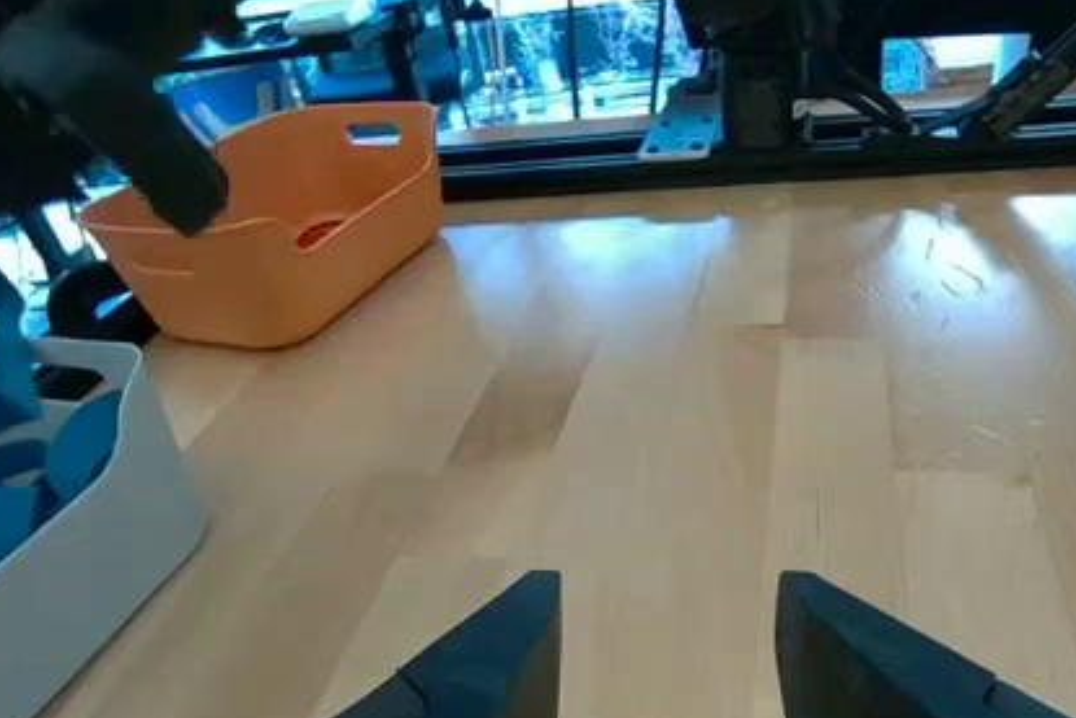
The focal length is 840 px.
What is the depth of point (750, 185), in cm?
55.7
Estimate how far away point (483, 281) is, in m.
0.503
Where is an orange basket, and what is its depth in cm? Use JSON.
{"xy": [333, 167], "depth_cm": 59.5}
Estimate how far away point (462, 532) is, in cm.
32.8
